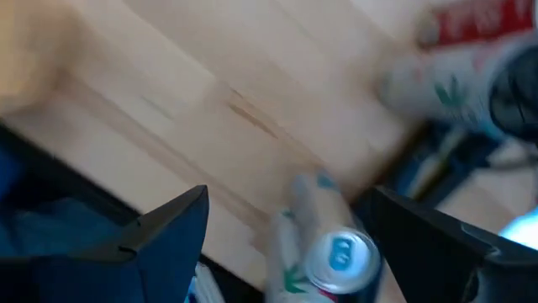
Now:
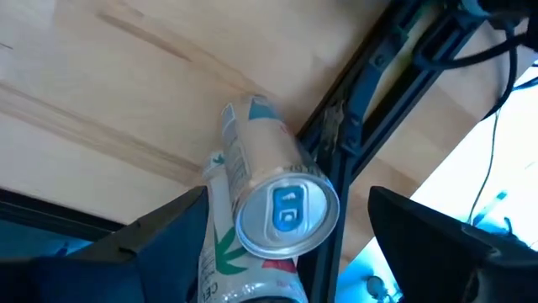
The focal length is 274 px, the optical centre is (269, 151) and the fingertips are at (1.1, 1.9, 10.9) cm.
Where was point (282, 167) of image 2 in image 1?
[340, 224]
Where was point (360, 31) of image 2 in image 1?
[406, 134]
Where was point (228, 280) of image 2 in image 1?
[293, 297]
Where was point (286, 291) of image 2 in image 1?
out of view
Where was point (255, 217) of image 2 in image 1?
[317, 256]
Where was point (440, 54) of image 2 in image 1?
[475, 160]
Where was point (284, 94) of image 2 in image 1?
[340, 168]
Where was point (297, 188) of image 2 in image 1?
[349, 240]
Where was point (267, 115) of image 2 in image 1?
[329, 185]
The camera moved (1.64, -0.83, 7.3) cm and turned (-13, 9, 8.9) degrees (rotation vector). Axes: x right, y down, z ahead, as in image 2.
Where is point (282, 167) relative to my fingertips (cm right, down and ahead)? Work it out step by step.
Same point in image 1: (340, 224)
Lens distortion: small
With the camera's turn undone = (340, 224) rotated by (13, -9, -8.9) degrees = (299, 151)
Parallax in x = 299 - 282 = 17 px
Pixels from centre = 299 - 269 = 30 px
Depth = (focal length * move right - pixels from centre * move ahead) / parallax = (274 * 1.64 - 30 * 7.3) / 17 = (449.36 - 219) / 17 = 230.36 / 17 = 13.6 cm
Right of the camera = (x - centre x) * depth / focal length = (282 - 269) * 13.6 / 274 = 0.6 cm
Down from the camera = (y - centre y) * depth / focal length = (167 - 151) * 13.6 / 274 = 0.8 cm
From the fingertips = (right, down, depth) - fingertips = (0.6, 0.8, 13.6) - (1.1, 1.9, 10.9) = (-0.5, -1.1, 2.7) cm
Between the fingers? no
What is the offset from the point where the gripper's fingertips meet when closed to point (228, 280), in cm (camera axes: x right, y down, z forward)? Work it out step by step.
Same point in image 1: (293, 297)
Lens distortion: small
With the camera's turn undone = (293, 297) rotated by (13, -9, -8.9) degrees = (265, 222)
Parallax in y = 222 - 280 = -58 px
Pixels from centre = 222 - 151 = 71 px
Depth = (focal length * move down - pixels from centre * move ahead) / parallax = (274 * (-0.83) - 71 * 7.3) / (-58) = (-227.42 - 518.3) / (-58) = -745.72 / (-58) = 12.9 cm
Right of the camera = (x - centre x) * depth / focal length = (228 - 269) * 12.9 / 274 = -1.9 cm
Down from the camera = (y - centre y) * depth / focal length = (280 - 151) * 12.9 / 274 = 6.1 cm
From the fingertips = (right, down, depth) - fingertips = (-1.9, 6.1, 12.9) - (1.1, 1.9, 10.9) = (-3.0, 4.2, 2.0) cm
Between the fingers? no
